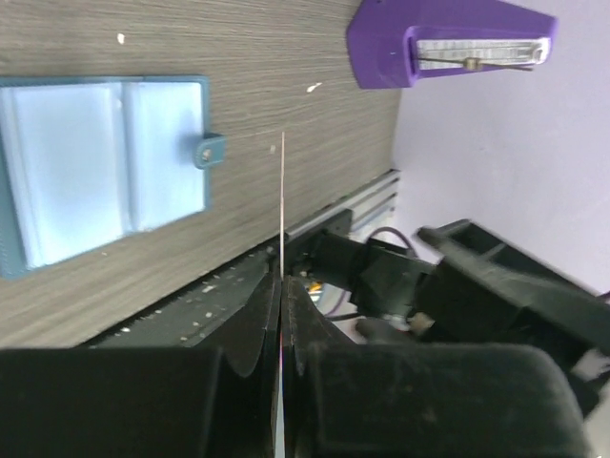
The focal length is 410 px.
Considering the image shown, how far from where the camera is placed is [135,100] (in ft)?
0.806

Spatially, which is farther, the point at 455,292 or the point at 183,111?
the point at 183,111

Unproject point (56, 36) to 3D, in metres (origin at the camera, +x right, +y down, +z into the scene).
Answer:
(-0.129, -0.100, 0.206)

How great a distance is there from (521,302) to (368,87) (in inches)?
15.56

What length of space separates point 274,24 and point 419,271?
28.9cm

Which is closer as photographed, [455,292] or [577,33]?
[455,292]

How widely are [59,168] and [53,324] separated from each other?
0.337 feet

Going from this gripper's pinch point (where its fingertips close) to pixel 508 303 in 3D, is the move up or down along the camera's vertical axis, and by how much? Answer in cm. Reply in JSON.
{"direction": "down", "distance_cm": 2.2}

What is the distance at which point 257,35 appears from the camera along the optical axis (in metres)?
0.339

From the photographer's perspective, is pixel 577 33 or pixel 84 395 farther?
pixel 577 33

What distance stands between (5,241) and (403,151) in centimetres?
65.2

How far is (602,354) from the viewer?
198 mm

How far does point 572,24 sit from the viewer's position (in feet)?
1.868

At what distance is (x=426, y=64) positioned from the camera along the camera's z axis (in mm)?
478

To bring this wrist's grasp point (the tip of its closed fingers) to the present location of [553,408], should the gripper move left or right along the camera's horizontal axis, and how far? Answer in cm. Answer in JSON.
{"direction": "right", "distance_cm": 2.9}

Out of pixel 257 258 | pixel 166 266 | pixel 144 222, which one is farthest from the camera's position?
pixel 257 258

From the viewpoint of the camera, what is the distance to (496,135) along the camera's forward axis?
0.663 m

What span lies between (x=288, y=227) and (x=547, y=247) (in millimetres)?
462

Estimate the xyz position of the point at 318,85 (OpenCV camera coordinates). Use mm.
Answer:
(14, -154, 444)

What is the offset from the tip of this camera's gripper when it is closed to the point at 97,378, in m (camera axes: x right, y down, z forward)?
(-0.006, -0.007, -0.118)

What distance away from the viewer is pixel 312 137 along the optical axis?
0.465 metres

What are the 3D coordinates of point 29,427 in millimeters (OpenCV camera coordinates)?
(-20, 15, 29)

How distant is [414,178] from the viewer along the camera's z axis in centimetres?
75.8

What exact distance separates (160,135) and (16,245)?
0.108m

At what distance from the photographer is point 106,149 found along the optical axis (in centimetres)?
23.7

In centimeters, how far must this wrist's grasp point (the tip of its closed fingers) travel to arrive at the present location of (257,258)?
28.9

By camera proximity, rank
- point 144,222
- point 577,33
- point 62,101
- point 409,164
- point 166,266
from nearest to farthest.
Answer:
point 62,101 < point 144,222 < point 166,266 < point 577,33 < point 409,164
